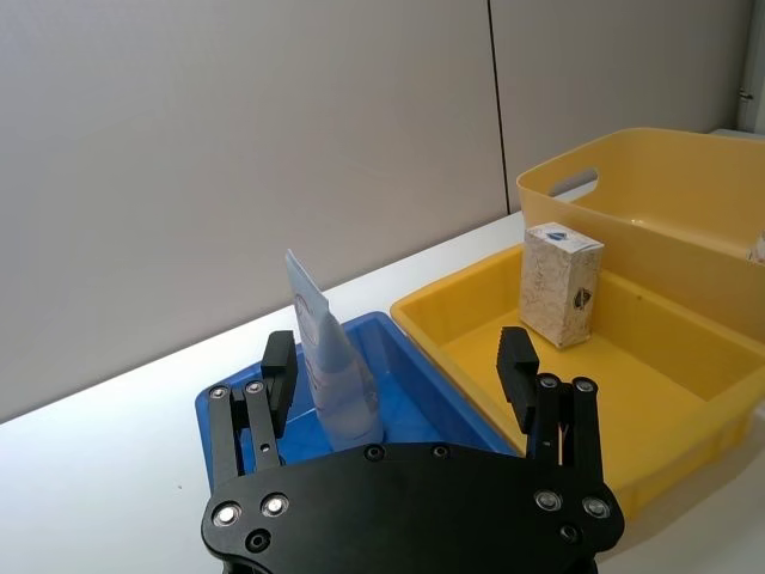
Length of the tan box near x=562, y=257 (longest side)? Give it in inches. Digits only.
4.1
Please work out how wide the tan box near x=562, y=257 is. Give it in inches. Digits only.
2.6
